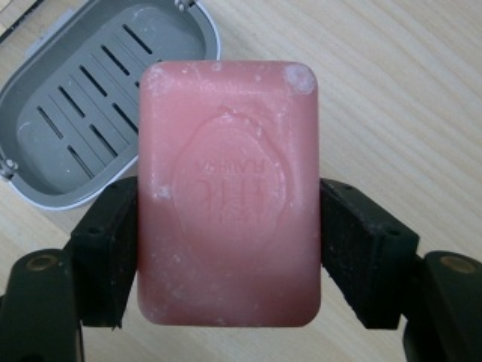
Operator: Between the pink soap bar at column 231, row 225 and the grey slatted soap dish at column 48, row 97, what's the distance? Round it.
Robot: 6 inches
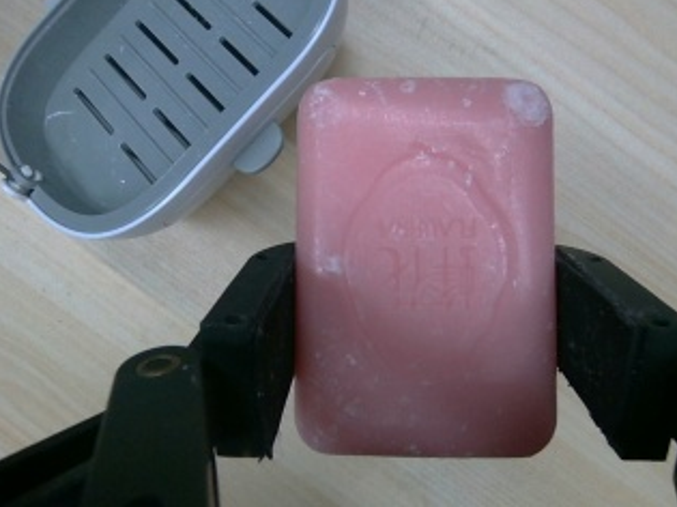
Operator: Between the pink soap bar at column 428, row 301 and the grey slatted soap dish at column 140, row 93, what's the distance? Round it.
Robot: 5 inches
